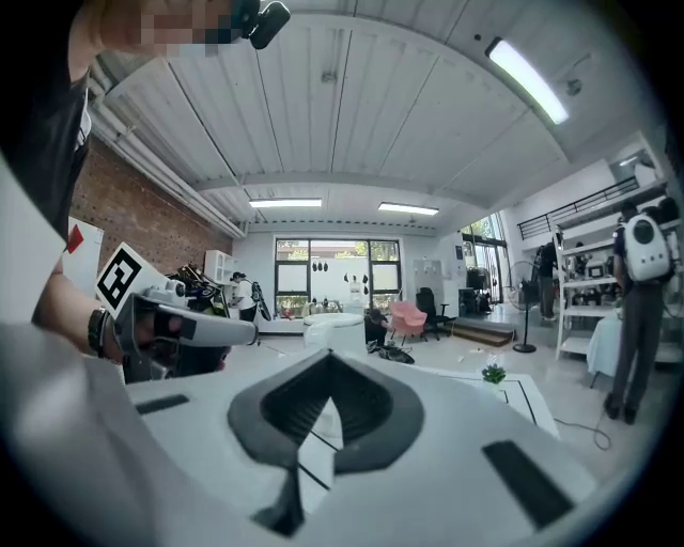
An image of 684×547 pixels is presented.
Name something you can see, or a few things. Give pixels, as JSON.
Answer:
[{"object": "kettle", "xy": [333, 333]}]

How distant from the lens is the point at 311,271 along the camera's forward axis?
4370 millimetres

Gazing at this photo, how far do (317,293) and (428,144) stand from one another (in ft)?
12.77

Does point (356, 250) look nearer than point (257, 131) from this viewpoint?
No

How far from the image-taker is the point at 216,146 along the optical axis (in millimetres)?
1407

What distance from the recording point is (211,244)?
2.96m

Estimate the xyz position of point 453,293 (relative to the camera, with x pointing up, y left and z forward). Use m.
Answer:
(-0.543, -3.233, 3.786)

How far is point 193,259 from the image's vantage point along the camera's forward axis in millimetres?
2436

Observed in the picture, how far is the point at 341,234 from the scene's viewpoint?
14.092 ft

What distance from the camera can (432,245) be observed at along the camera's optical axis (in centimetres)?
434.4

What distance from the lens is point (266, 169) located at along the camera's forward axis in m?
2.07

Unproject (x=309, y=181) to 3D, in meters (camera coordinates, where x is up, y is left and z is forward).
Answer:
(1.371, 0.370, 2.198)

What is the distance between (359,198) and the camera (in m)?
2.96

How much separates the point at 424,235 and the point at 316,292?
3.52 m

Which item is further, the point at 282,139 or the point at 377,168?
the point at 377,168

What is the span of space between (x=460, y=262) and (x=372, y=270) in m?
2.83

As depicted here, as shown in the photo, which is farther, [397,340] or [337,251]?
[337,251]

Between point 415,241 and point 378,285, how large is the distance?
1.67m
